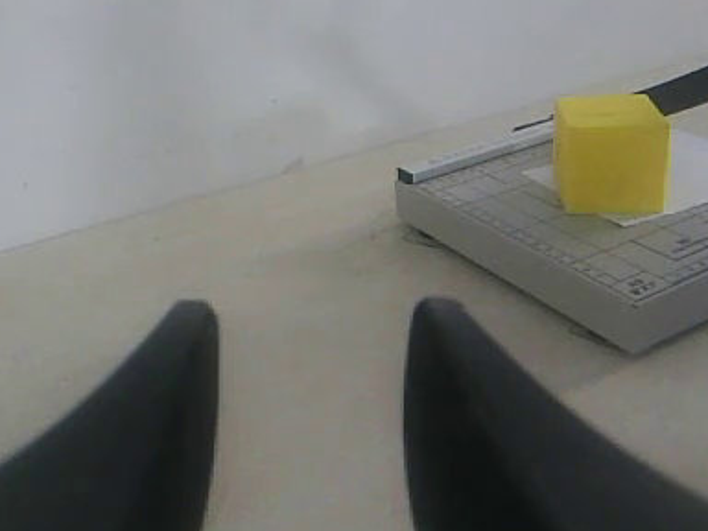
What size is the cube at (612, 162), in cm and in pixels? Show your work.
Real size: about 7.8 cm
Edges: (612, 96), (612, 212)
Apparent size = 212 - 96 = 116 px
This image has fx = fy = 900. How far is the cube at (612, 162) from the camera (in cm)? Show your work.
Distance = focal length * real size / apparent size = 900 * 7.8 / 116 = 60.5 cm
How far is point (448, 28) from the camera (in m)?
0.812
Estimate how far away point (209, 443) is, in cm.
11.0
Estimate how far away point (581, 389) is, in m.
0.475
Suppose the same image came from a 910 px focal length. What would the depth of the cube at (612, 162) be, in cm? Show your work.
Distance = focal length * real size / apparent size = 910 * 7.8 / 116 = 61.2 cm
